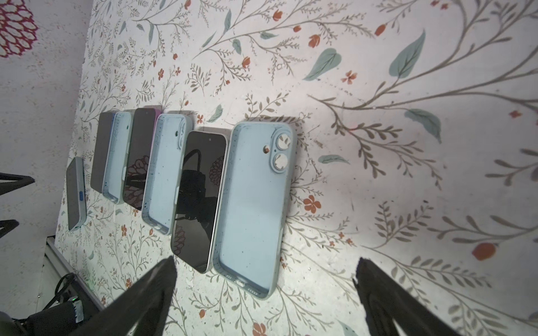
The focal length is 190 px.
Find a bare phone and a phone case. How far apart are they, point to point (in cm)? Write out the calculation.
Bare phone: at (107, 116), depth ≈ 36.9 cm
Phone case: at (120, 137), depth ≈ 34.7 cm
Offset across the image ≈ 6.0 cm
Depth offset = 36.9 - 34.7 = 2.2 cm
Total distance = sqrt(offset across the image^2 + depth offset^2) = sqrt(6.0^2 + 2.2^2) = 6.4 cm
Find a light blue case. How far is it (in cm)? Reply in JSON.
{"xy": [255, 196], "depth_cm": 18.8}
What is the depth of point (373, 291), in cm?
8.2
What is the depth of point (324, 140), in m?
0.159
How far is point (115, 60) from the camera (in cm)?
39.7
